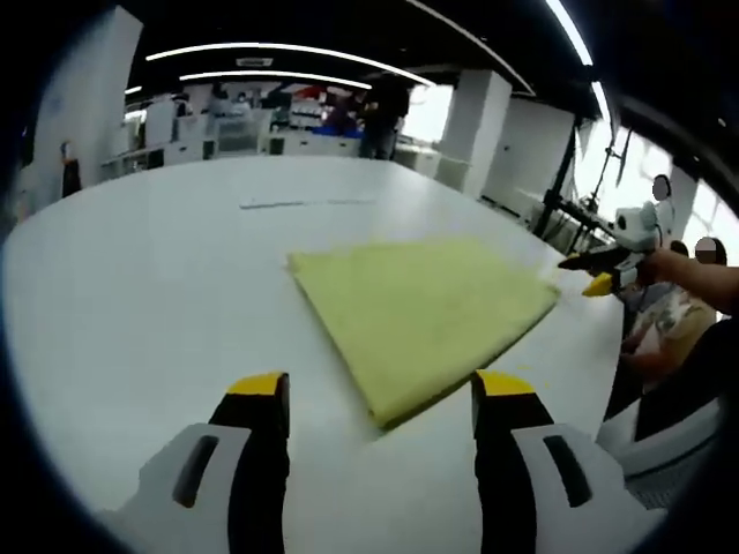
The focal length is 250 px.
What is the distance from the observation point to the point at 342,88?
4765mm

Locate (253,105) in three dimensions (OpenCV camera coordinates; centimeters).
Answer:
(-299.3, -391.4, 424.2)

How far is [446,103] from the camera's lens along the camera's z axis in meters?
4.388

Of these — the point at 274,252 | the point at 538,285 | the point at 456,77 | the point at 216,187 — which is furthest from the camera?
the point at 456,77

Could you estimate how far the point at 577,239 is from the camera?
4.614 feet

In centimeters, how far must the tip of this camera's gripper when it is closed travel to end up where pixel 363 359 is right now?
6.4

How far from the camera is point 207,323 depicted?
0.573 feet

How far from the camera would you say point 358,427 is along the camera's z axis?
0.139m

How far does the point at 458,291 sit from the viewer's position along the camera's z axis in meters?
0.296

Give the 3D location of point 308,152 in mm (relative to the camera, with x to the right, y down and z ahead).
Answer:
(-684, -1136, 2095)

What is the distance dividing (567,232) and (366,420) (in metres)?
2.298

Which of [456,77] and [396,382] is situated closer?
[396,382]

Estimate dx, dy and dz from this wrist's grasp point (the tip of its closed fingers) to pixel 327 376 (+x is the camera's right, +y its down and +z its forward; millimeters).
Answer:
(-37, 28, 44)

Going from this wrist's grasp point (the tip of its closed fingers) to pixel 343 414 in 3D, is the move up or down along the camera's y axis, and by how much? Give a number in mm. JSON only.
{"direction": "down", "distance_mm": 47}

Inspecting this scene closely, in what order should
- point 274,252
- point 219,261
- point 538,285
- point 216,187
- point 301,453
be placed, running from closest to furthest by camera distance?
point 301,453 → point 219,261 → point 274,252 → point 538,285 → point 216,187

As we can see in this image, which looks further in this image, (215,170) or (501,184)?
(501,184)

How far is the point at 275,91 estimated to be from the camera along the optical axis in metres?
4.296

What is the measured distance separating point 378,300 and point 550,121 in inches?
211.08

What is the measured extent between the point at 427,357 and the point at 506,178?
532.4 centimetres

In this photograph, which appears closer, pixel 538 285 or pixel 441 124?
pixel 538 285

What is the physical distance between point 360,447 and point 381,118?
99.86 inches

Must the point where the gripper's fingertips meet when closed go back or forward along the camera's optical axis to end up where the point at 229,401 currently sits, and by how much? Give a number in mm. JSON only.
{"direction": "back", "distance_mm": 53}

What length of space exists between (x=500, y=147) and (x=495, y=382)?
18.416 ft

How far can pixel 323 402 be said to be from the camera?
0.150m

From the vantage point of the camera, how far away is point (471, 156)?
3.844 m

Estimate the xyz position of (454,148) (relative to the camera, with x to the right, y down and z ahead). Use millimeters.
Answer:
(1414, -2342, 4112)
